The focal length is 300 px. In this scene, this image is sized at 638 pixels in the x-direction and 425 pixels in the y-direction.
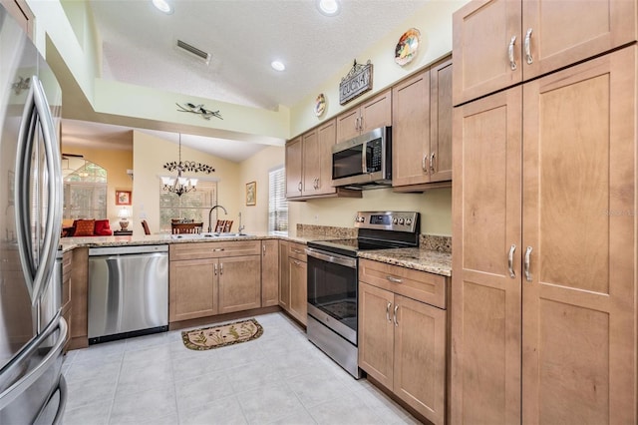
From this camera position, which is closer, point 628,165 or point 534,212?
point 628,165

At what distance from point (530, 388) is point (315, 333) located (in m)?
1.87

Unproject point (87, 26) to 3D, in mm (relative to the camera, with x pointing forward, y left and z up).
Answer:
(2840, 2183, 1751)

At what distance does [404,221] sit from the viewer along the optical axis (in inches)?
101

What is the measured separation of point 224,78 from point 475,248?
3593 mm

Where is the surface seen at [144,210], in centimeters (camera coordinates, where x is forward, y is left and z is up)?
(735, 427, 6)

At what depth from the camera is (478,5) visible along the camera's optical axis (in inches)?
56.9

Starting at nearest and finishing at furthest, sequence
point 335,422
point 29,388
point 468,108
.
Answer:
point 29,388 < point 468,108 < point 335,422

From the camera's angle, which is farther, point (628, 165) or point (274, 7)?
point (274, 7)

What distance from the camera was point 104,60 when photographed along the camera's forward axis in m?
3.96

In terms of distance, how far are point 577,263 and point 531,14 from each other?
1022 mm

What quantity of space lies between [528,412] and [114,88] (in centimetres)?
415

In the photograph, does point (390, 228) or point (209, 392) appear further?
point (390, 228)

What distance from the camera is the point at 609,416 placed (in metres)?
1.04

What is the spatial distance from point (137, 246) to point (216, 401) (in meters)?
1.80

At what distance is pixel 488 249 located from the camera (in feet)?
4.57

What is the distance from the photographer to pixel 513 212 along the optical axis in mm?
1300

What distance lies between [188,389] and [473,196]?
2251mm

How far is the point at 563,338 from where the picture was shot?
115 cm

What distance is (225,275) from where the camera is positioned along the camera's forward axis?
3484 millimetres

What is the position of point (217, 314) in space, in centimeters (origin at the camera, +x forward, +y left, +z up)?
(345, 116, -117)

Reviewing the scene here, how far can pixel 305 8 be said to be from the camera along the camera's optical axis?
247 cm

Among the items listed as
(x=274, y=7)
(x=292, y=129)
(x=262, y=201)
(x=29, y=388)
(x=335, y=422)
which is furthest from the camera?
(x=262, y=201)
